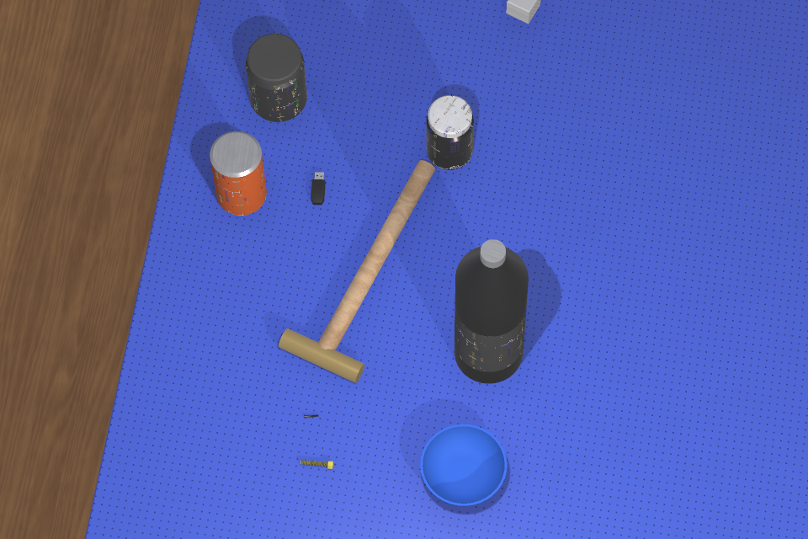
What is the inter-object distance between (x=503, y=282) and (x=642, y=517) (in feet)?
1.243

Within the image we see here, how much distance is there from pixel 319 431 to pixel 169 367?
21.2cm

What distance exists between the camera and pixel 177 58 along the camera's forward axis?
465.8 centimetres

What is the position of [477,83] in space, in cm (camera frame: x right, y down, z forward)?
(9.8, -24.8, 368.8)

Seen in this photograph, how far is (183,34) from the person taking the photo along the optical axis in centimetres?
467.7

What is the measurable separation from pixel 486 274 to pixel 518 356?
9.41 inches

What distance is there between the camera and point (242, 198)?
3.560m

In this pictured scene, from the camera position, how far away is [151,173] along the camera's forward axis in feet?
14.996

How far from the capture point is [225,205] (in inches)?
141.36

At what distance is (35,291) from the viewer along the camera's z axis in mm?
4485

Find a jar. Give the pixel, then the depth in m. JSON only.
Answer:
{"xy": [276, 77], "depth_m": 3.562}

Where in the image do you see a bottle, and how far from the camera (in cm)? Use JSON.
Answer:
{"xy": [490, 312], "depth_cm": 330.3}

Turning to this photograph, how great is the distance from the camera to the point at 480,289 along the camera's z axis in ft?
10.771

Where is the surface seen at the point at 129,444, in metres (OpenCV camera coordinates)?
(-0.347, 0.220, 3.483)

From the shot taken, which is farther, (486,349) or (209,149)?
(209,149)

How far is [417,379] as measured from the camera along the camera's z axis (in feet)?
11.533

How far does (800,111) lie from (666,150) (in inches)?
7.46
